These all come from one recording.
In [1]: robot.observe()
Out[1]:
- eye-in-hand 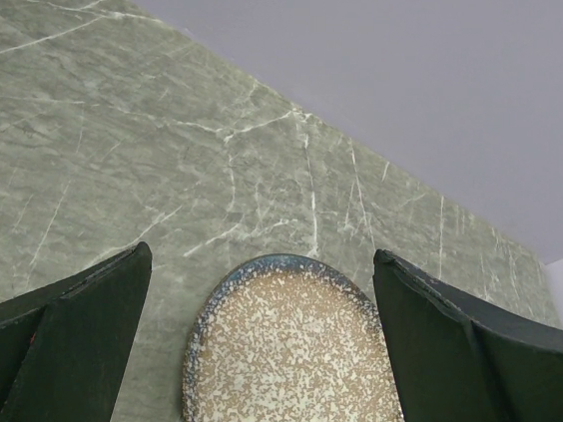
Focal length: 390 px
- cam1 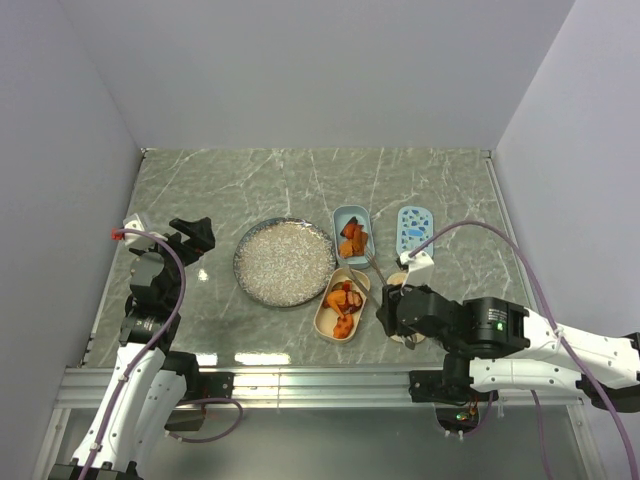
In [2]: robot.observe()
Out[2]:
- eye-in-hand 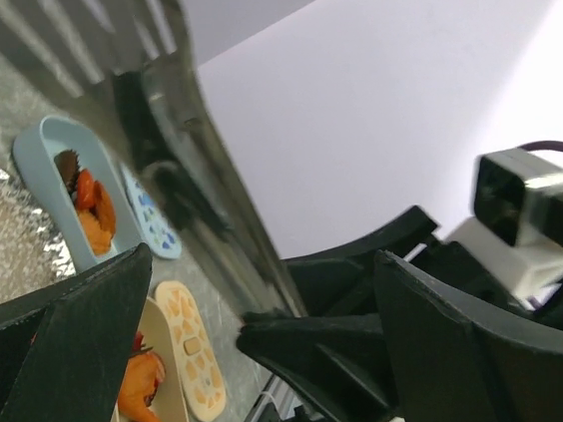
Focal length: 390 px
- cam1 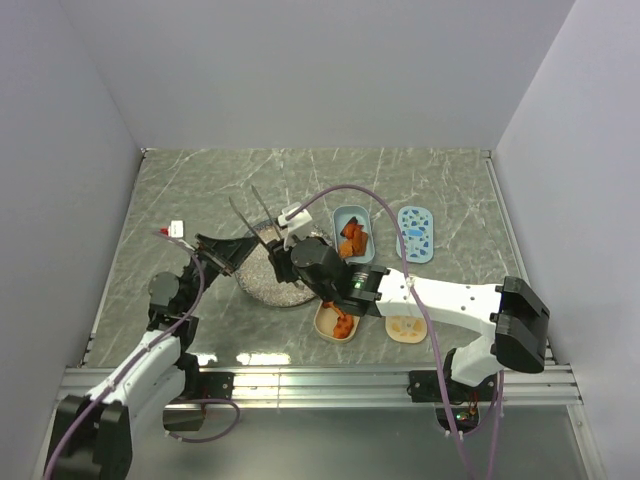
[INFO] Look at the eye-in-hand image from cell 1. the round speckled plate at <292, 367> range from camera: 39 centimetres
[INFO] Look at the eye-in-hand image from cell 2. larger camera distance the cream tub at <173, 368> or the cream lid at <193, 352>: the cream lid
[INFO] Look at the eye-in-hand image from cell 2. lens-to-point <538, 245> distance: 20 centimetres
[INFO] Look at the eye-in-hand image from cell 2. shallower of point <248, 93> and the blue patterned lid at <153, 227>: the blue patterned lid at <153, 227>
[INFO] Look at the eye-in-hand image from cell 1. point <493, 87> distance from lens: 59 centimetres
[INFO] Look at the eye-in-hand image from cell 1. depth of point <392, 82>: 60 centimetres
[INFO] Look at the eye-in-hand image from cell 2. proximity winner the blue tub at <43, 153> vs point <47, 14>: point <47, 14>
